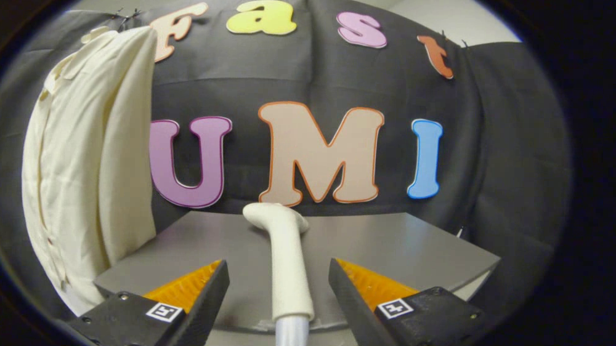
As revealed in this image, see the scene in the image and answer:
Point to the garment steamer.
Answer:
[287, 258]

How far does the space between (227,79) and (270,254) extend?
1.653 ft

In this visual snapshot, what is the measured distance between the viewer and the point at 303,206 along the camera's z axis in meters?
0.555

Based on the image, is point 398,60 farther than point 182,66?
Yes

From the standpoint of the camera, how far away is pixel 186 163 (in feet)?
1.553

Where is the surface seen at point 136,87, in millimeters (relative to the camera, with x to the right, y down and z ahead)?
(-216, -134, 166)

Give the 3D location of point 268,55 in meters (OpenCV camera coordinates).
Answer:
(-0.099, -0.392, 0.481)

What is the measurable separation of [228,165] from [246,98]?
0.212 metres

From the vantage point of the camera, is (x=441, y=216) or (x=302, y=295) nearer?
(x=302, y=295)

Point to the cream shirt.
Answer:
[87, 172]

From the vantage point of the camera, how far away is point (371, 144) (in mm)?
559

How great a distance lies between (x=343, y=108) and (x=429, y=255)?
0.460m

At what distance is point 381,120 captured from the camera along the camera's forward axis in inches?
21.91

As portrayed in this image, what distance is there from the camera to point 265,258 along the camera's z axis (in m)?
0.242

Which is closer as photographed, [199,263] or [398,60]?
[199,263]

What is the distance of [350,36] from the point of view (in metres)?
0.516

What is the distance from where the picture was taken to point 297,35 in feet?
1.602

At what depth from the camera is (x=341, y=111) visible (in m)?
0.534

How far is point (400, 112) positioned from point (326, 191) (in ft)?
1.210
